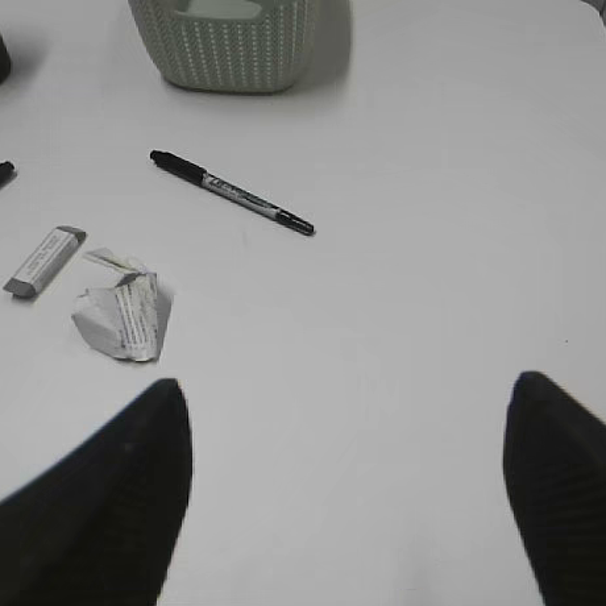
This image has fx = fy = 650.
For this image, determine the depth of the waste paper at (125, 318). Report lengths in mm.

380 millimetres

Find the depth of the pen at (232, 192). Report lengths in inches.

18 inches

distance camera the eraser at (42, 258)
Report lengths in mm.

409 millimetres

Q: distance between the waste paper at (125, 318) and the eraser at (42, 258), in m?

0.08 metres

